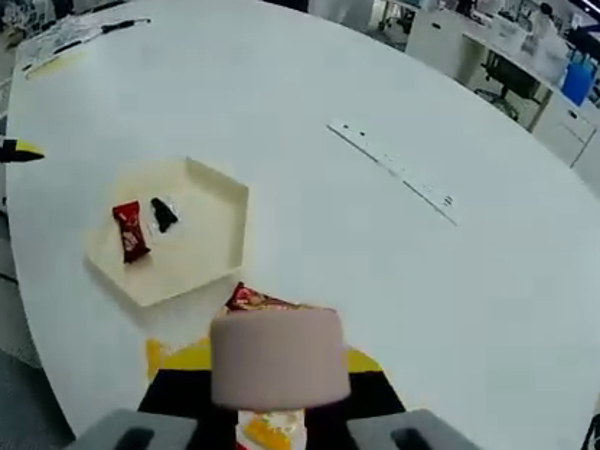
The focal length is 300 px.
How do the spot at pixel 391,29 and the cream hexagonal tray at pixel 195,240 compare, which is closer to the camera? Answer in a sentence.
The cream hexagonal tray at pixel 195,240 sits closer.
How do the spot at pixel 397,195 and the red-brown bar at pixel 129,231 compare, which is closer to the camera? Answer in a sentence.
The red-brown bar at pixel 129,231 sits closer.
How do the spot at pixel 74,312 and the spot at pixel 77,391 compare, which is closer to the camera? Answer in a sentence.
The spot at pixel 77,391 sits closer.
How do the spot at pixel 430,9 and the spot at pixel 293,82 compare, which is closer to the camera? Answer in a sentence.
The spot at pixel 293,82 sits closer.
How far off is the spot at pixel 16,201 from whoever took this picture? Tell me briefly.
Depth: 34.6 centimeters.
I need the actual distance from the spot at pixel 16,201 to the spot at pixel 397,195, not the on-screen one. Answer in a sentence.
It's about 64.0 centimeters.
